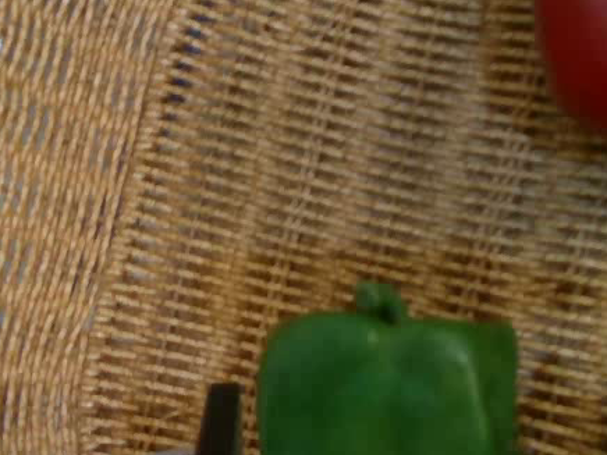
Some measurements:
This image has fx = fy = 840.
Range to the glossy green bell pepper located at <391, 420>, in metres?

0.203 m

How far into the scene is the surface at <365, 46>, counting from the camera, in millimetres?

282 mm

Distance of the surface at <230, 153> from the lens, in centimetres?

28.5 cm

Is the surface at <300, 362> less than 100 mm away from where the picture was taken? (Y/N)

N

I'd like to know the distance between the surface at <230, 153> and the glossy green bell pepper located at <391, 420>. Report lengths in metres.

0.119 m

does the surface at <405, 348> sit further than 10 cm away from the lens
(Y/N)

Y

